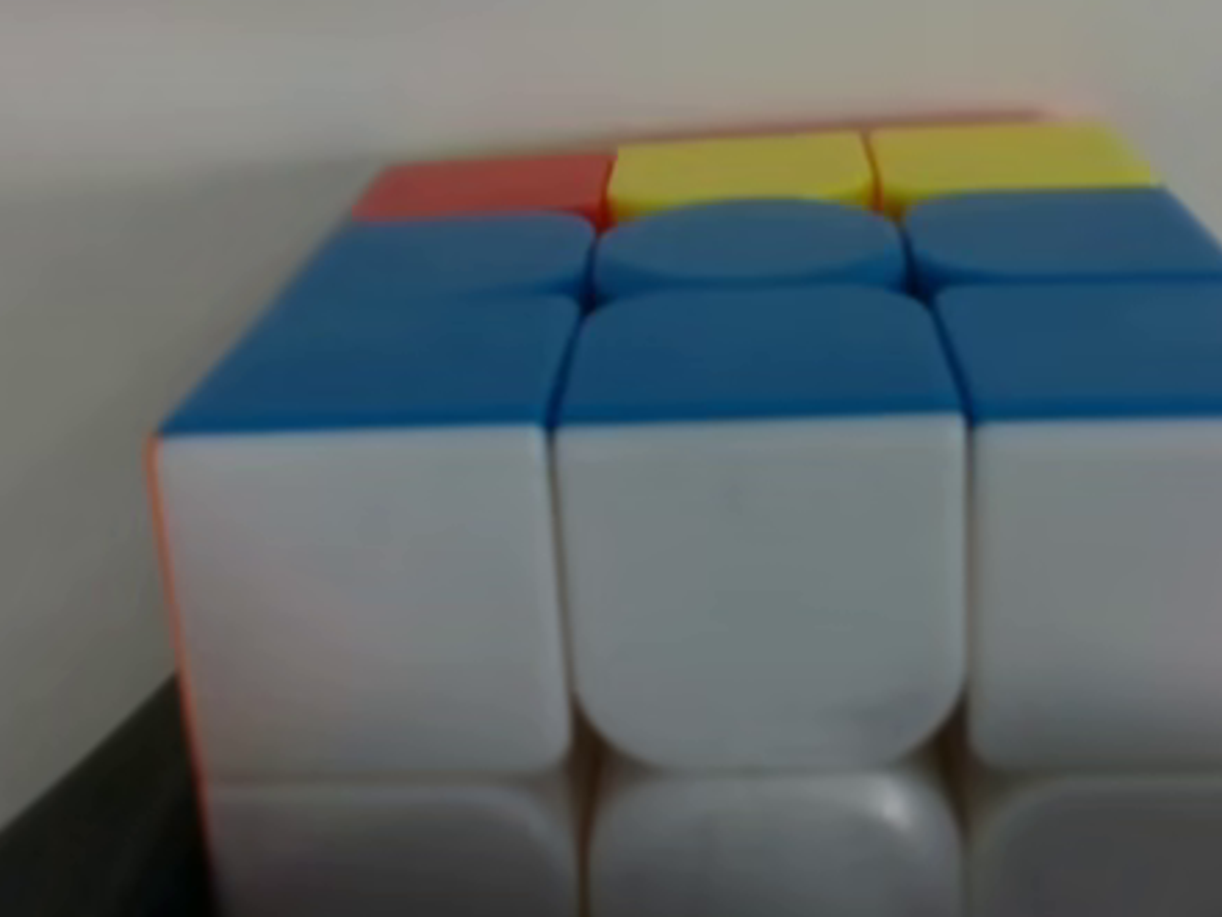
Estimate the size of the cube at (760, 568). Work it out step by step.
Physical size ≈ 2.5 cm
Edge pixels: (760, 292), (760, 768)
Size in the image = 768 - 292 = 476 px
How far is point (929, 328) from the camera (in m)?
0.088
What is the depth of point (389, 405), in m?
0.081
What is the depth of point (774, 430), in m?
0.078
